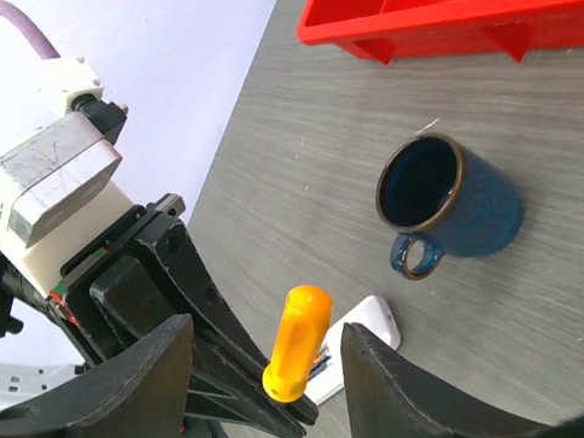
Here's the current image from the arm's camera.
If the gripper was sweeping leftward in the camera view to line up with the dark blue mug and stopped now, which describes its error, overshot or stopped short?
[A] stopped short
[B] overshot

[B] overshot

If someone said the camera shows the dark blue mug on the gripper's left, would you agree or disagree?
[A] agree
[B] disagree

[B] disagree

